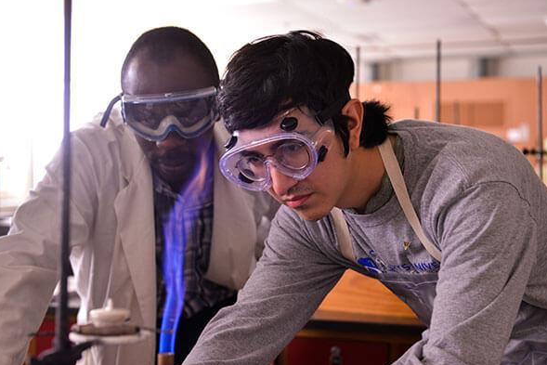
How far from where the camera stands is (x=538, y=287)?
1149 mm

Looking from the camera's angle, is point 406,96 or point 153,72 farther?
point 406,96

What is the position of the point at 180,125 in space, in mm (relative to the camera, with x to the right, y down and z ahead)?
(-240, -146, 1506)

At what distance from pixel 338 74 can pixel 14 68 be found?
4947 millimetres

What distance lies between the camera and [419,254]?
3.97 ft

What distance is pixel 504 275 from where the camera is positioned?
3.12ft

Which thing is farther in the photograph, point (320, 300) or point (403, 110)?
point (403, 110)

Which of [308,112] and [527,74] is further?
[527,74]

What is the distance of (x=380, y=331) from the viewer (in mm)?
2070

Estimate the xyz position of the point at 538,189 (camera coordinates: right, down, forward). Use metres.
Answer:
(0.52, 0.01, 1.14)

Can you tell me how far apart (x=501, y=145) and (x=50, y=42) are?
535 centimetres

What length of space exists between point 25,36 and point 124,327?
569 centimetres

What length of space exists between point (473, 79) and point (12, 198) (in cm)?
742

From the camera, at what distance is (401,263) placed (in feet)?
4.11

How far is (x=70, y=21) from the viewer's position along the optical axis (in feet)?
2.41

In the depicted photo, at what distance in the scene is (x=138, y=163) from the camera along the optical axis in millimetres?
1712

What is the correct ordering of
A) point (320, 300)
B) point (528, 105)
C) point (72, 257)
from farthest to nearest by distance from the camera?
point (528, 105) > point (72, 257) > point (320, 300)

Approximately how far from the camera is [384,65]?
10.7 meters

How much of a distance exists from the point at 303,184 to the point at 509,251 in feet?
1.29

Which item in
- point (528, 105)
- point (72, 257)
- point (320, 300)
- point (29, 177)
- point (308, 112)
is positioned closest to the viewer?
point (308, 112)

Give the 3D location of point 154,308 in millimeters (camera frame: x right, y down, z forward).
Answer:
(-332, 353, 1630)

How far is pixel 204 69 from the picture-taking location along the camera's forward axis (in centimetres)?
160

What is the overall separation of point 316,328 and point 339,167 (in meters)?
1.12
